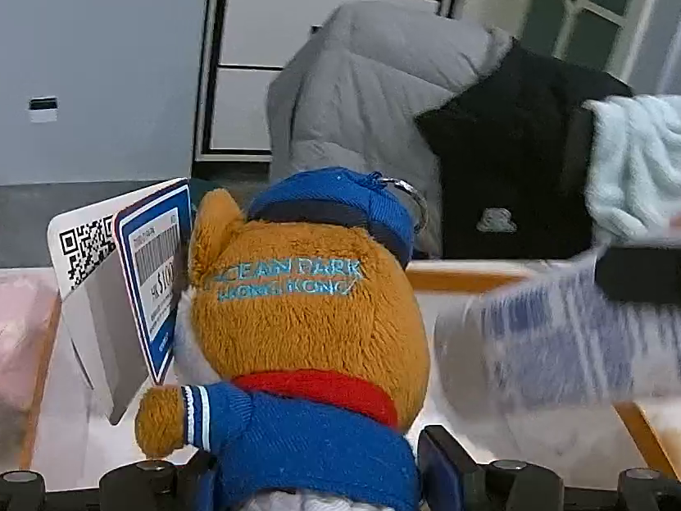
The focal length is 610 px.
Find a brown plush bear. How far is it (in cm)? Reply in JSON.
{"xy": [301, 338], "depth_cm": 13.0}
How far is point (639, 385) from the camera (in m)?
0.16
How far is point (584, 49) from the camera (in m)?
1.41
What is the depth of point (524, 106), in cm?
79.2
